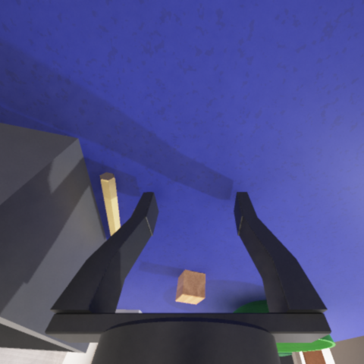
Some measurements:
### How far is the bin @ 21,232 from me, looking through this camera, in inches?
3.2in

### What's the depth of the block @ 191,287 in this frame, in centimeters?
19.6cm

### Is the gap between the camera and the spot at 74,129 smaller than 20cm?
yes

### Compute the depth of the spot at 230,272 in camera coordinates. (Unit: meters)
0.204m

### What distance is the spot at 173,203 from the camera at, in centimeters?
13.2cm

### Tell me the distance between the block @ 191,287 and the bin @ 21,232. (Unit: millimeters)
169mm

